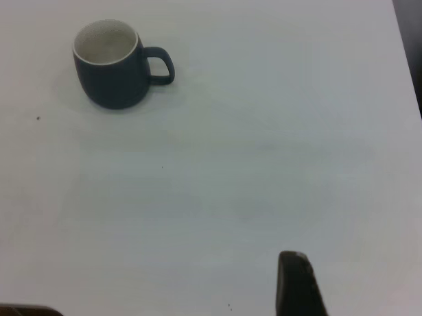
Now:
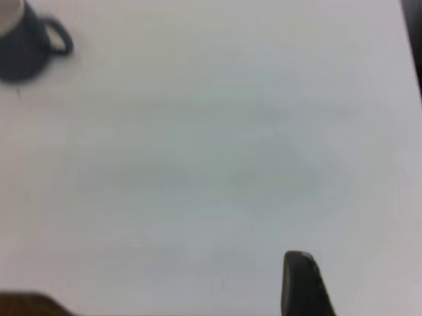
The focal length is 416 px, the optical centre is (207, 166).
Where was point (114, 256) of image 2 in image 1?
[122, 275]
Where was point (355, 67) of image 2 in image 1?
[361, 100]
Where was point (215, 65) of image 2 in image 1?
[227, 94]
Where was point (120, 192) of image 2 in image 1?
[131, 212]
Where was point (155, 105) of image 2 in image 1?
[168, 129]
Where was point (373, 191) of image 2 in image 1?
[379, 219]
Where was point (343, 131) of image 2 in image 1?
[349, 160]
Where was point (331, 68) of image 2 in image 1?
[338, 100]
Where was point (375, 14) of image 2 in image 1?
[381, 50]
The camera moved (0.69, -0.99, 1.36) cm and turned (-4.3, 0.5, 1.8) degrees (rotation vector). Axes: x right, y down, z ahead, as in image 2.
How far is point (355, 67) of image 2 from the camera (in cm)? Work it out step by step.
In image 1: (361, 100)
Lens distortion: small
Without the rotation = (361, 100) rotated by (4.3, -0.5, -1.8) degrees = (357, 63)
Shift in y = 63 − 67 = -4 px, too small to triangulate
Estimated depth ≈ 55.0 cm
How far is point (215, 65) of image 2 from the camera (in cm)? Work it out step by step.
In image 1: (227, 94)
Lens distortion: small
Without the rotation = (227, 94) rotated by (4.3, -0.5, -1.8) degrees = (221, 61)
Shift in x = 221 − 215 = 6 px, too small to triangulate
Estimated depth ≈ 55.2 cm
